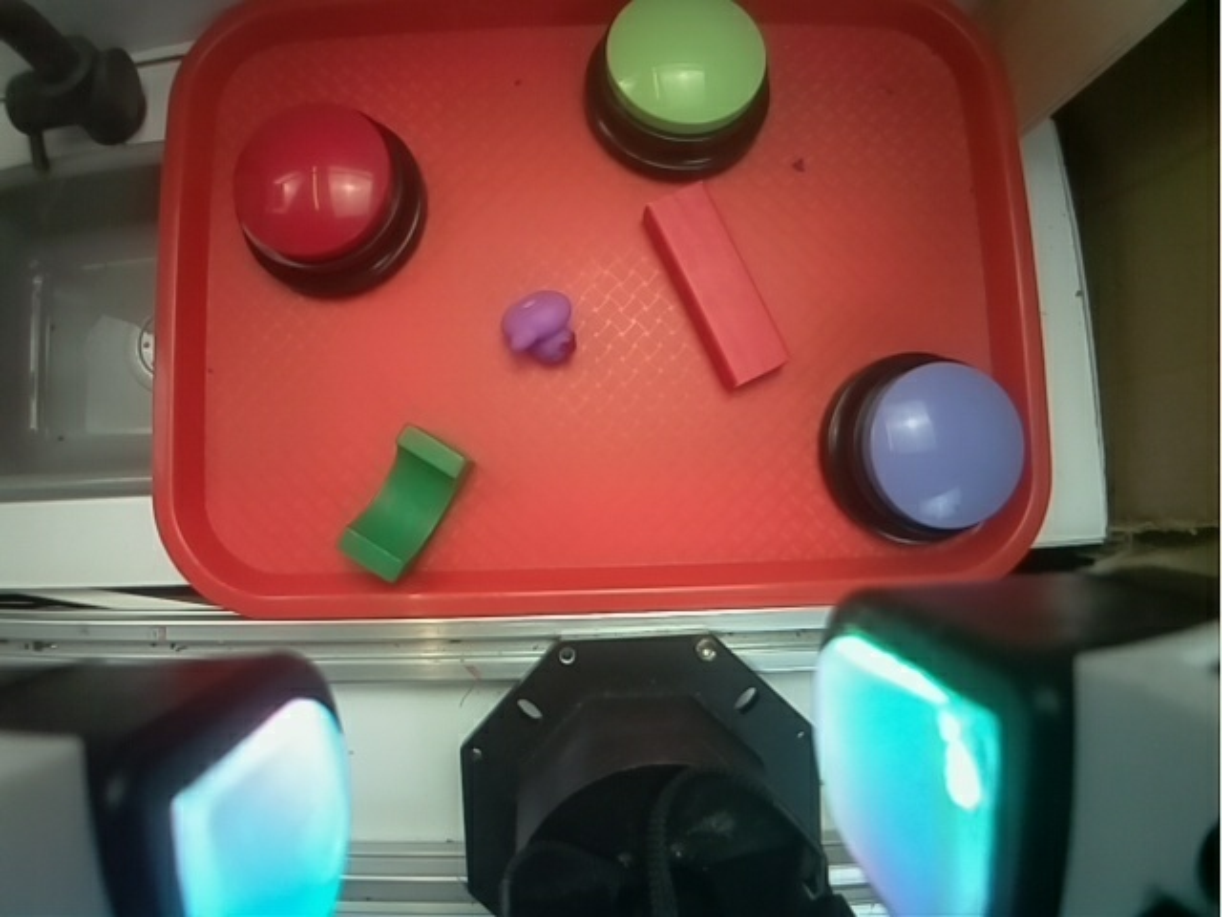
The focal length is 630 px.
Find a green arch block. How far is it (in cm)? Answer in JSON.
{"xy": [405, 501], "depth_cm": 26.8}
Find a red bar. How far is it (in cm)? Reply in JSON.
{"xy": [711, 285], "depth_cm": 28.1}
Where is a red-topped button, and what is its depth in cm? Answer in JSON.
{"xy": [327, 191], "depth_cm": 26.3}
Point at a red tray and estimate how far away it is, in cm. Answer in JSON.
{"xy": [575, 554], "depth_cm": 29.0}
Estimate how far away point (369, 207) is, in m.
0.267
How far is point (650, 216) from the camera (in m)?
0.282
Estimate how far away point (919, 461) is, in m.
0.261
